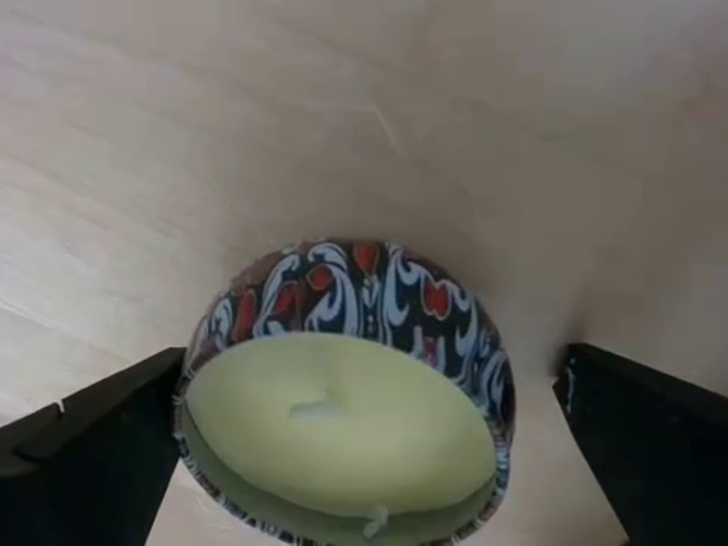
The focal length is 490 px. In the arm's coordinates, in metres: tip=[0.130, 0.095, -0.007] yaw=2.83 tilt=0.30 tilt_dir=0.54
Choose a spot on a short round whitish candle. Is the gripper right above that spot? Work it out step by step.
Short round whitish candle: pixel (345, 392)
Spot straight below the gripper: (377, 361)
Gap right in the image ≈ -0.004 m
Gap up in the image ≈ 0.012 m (measured parallel to the ground, though from here the point appears below the landing spot)
Image right, in the arm's axes = (cos(yaw), sin(yaw)) = (cos(2.83), sin(2.83)) = (-0.952, 0.307)
Image up, in the arm's axes = (-sin(yaw), cos(yaw)) = (-0.307, -0.952)
Move = gap right × image right + gap up × image up = -0.004 × (-0.952, 0.307) + 0.012 × (-0.307, -0.952) = (0.000, -0.013) m
Goal = tip + move = (0.130, 0.095) + (0.000, -0.013) = (0.130, 0.082) m
Length of the move = √(0.000² + (-0.013)²) = 0.013 m
Lined up (within 0.02 m)? 0.013 < 0.02, so yes
